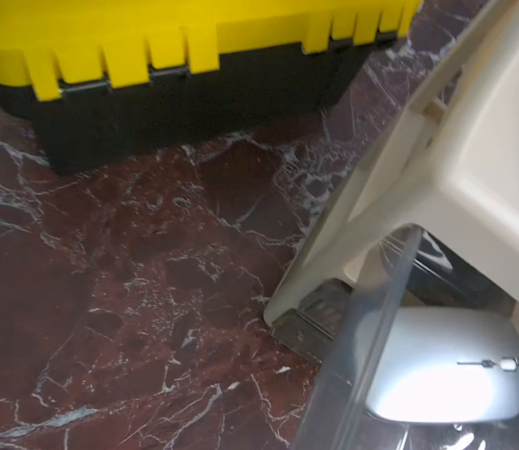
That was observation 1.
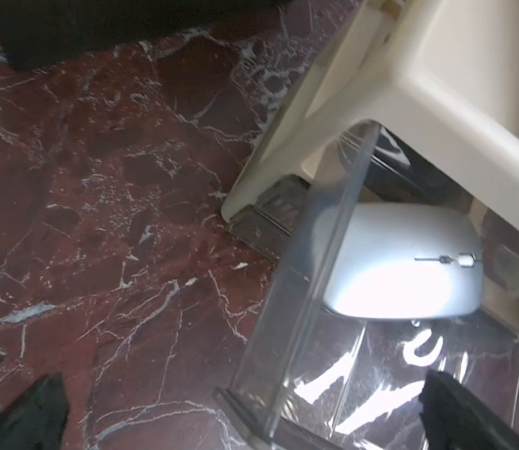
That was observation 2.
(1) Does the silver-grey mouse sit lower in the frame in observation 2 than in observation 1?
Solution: No
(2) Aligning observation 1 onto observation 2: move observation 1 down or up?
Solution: Up
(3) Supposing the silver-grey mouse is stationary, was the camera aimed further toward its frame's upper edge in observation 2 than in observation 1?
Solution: No
